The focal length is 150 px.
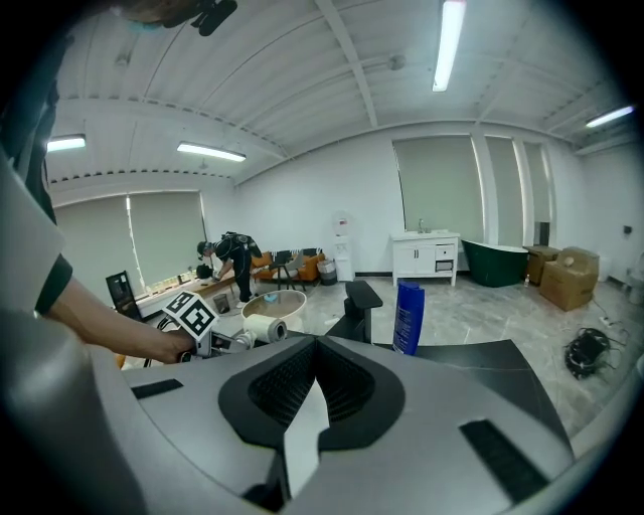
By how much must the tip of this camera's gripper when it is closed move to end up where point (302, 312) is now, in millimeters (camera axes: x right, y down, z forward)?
(-145, 355, 1052)

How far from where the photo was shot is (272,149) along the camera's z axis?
7.182 feet

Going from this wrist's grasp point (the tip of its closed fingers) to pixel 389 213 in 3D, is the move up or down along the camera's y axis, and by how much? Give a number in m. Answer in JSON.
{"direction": "up", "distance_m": 0.817}

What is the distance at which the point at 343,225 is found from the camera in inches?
95.46

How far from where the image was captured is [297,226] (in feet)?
9.77

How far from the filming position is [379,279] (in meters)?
2.45

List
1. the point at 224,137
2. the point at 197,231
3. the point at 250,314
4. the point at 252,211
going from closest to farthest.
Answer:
the point at 250,314 < the point at 224,137 < the point at 197,231 < the point at 252,211

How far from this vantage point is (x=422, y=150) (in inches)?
72.99

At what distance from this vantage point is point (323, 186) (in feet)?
8.48

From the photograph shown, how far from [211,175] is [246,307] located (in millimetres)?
3290

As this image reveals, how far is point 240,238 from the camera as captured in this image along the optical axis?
6.479ft

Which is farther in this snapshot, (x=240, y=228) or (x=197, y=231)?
(x=240, y=228)

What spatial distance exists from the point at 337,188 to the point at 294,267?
157.1 cm

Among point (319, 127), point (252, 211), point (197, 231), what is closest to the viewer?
point (319, 127)

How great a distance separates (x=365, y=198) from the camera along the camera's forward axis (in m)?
2.37

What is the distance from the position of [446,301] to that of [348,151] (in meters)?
2.69

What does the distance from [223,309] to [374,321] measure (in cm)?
199.7

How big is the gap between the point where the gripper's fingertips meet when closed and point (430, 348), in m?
0.31

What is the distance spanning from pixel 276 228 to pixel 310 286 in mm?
1494

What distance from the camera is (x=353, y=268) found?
2727mm

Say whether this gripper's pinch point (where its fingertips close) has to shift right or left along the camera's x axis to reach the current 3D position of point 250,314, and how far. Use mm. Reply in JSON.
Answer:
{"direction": "left", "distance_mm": 617}

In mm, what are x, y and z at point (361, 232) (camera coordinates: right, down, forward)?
(689, -481, 2533)

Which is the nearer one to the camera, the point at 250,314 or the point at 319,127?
the point at 250,314

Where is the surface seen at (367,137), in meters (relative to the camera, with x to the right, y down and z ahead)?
(0.775, -2.079, 2.078)

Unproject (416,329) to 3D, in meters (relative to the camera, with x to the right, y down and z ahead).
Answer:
(0.155, 0.113, 0.214)

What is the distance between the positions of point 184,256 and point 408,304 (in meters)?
3.76
